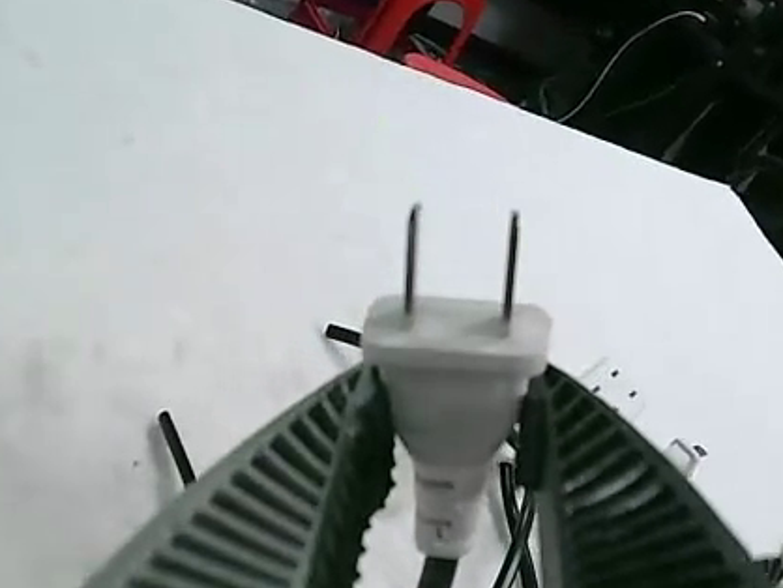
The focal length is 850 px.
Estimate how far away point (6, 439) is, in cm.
21.5
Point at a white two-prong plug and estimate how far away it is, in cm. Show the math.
Location: (457, 362)
Opposite edges: (363, 339), (519, 406)
Size in the image = √((519 - 363)² + (406 - 339)²) = 170 px
Actual size ≈ 2.3 cm
Depth = focal length · actual size / size in the image = 850 · 2.3 / 170 = 11.5 cm
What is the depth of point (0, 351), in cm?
23.1
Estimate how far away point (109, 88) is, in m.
0.329
